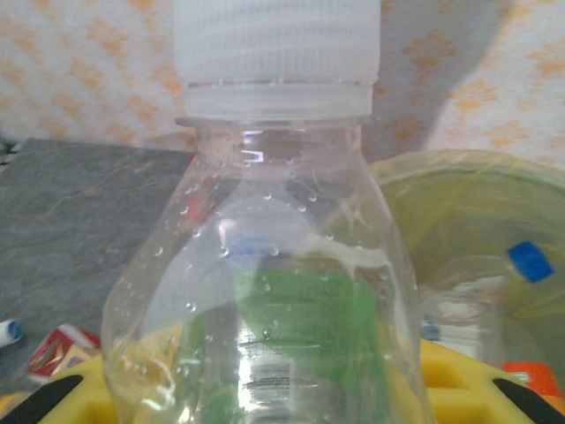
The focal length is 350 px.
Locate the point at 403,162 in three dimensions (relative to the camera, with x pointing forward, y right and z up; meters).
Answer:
(0.238, 0.081, 0.032)

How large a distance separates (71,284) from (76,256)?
1.87 inches

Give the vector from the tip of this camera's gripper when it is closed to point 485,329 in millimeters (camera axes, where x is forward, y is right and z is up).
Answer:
(152, 142, -51)

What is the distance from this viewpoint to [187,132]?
60.7cm

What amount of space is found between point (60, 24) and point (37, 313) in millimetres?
408

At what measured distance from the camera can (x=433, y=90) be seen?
0.458 m

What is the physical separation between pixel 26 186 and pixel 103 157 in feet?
0.466

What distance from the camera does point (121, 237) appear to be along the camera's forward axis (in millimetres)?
556

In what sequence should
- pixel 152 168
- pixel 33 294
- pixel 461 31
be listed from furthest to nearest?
pixel 152 168 → pixel 33 294 → pixel 461 31

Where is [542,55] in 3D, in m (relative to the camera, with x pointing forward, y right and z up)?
(0.396, 0.297, 0.178)

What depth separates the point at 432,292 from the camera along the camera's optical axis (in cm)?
29.0

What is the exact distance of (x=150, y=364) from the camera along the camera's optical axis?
7.0cm

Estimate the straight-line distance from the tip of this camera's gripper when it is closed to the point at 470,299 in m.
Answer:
0.225

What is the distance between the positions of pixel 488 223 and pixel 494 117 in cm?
28.8

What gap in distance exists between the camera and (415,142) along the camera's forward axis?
54.0 cm

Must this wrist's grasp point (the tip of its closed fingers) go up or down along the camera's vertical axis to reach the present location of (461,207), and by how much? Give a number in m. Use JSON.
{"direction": "up", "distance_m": 0.037}

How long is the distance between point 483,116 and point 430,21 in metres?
0.167

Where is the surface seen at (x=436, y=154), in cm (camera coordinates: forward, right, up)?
(24.1, 10.6, 3.9)

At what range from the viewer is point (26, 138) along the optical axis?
2.301ft

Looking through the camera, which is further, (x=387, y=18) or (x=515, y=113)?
(x=515, y=113)

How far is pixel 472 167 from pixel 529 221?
61 mm

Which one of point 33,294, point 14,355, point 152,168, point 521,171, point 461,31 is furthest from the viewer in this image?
point 152,168

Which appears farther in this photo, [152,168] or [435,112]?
[152,168]

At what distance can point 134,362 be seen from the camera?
7.0 centimetres

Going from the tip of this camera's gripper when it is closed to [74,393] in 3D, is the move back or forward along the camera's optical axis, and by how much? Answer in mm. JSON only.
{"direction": "back", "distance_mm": 35}

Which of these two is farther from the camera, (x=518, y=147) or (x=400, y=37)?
(x=518, y=147)

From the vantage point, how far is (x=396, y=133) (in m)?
0.530
